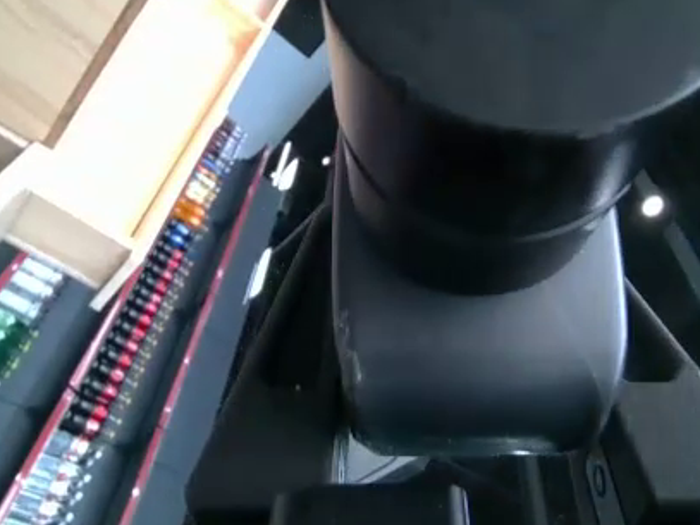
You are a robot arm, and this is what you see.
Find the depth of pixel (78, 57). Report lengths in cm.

69.8 centimetres

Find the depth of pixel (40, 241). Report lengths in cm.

88.0 centimetres

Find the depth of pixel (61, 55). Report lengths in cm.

69.8 centimetres

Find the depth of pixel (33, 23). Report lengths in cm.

67.8 centimetres

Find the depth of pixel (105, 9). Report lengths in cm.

66.2 centimetres

